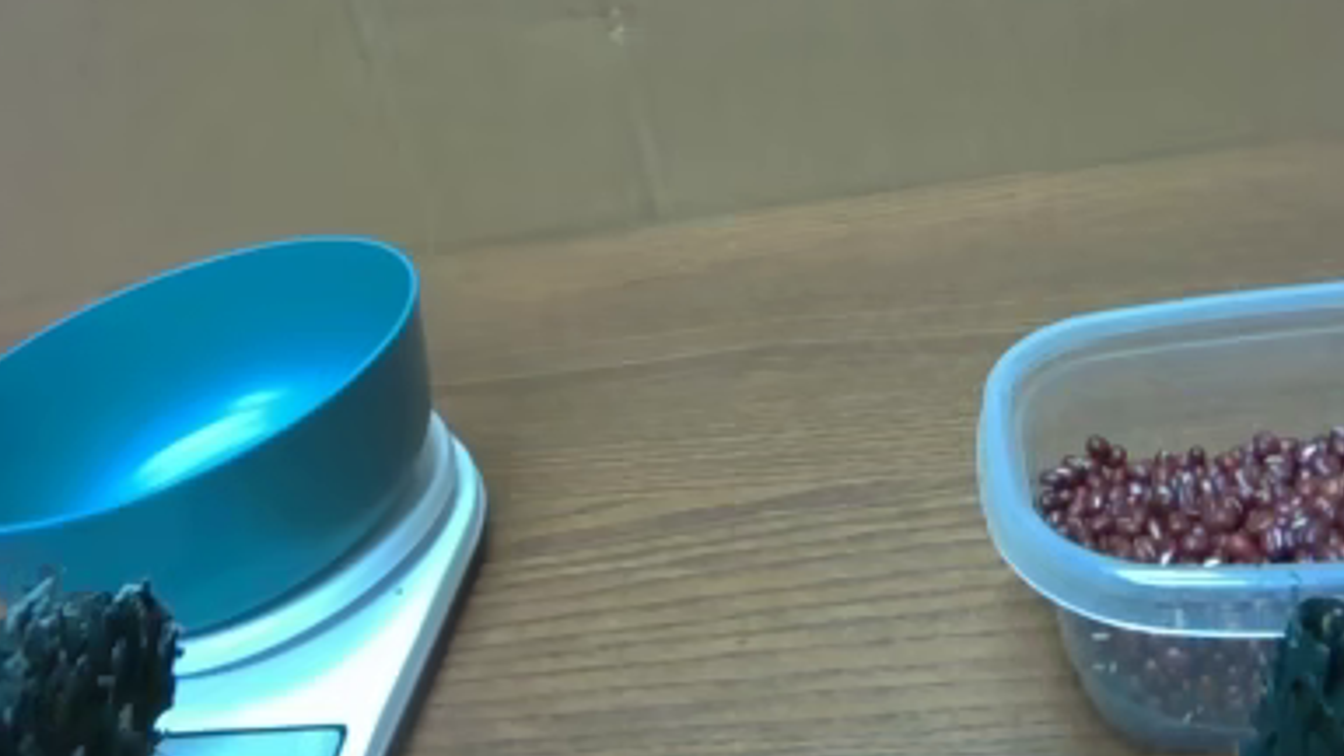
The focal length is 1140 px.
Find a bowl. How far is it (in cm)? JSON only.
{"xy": [271, 379], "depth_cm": 44.7}
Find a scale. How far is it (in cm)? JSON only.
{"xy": [302, 677], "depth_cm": 34.1}
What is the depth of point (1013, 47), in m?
0.587
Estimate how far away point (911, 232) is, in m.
0.576
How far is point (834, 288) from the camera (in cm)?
54.2
